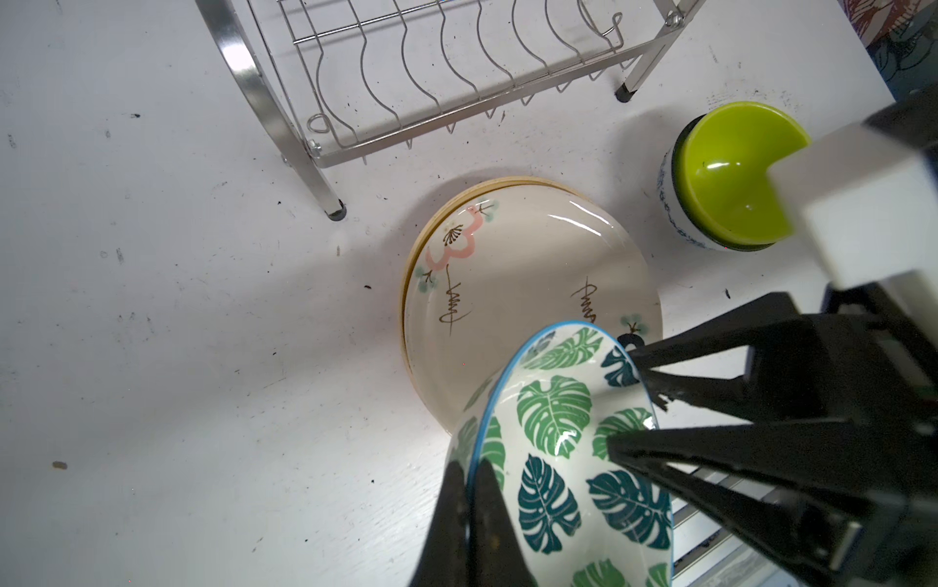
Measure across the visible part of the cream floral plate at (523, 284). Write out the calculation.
Actual size ≈ 19.6 cm
Opposite edges: (408, 371), (619, 224)
Size in pixels = √((619 − 408)² + (371 − 224)²) = 257 px
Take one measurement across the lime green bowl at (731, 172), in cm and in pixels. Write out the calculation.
Actual size ≈ 11.3 cm
Opposite edges: (721, 242), (751, 102)
Size in pixels = √((751 − 721)² + (242 − 102)²) = 143 px
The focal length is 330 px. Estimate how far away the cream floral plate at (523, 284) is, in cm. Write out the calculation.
Depth = focal length × actual size / size in pixels = 330 × 19.6 / 257 = 25.2 cm
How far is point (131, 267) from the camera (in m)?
0.250
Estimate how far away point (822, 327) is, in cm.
12.9
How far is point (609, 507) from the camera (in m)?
0.159
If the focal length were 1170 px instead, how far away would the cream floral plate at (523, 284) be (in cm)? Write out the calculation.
Depth = focal length × actual size / size in pixels = 1170 × 19.6 / 257 = 89.2 cm
